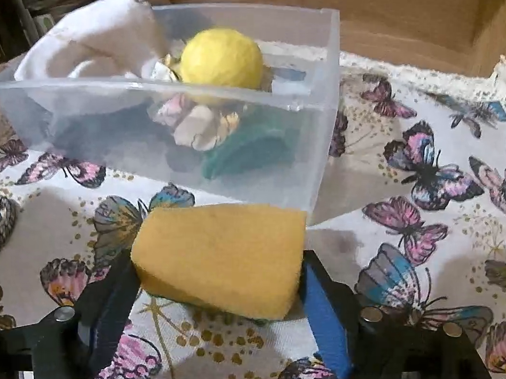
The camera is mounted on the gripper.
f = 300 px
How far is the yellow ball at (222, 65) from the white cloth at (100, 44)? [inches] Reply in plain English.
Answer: The real-world distance between the yellow ball at (222, 65) and the white cloth at (100, 44) is approximately 3.5 inches.
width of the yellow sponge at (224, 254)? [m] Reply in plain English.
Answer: The width of the yellow sponge at (224, 254) is 0.041 meters.
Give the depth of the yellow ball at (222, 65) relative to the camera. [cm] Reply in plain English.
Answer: The z-distance from the camera to the yellow ball at (222, 65) is 15.0 centimeters.
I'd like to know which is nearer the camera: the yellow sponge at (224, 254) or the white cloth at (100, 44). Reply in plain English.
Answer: Depth-wise, of the yellow sponge at (224, 254) and the white cloth at (100, 44), the nearer is the yellow sponge.
